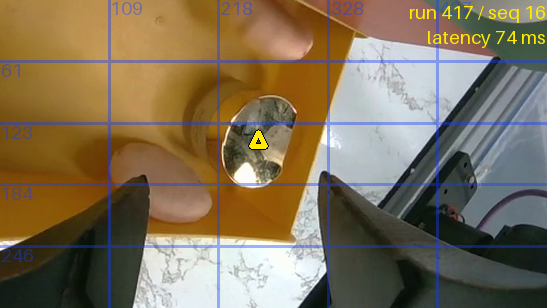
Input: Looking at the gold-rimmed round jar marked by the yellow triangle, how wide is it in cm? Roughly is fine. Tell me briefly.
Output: Around 6 cm, I'd say.
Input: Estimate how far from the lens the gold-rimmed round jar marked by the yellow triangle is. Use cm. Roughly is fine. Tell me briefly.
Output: The gold-rimmed round jar marked by the yellow triangle sits about 24 cm away.
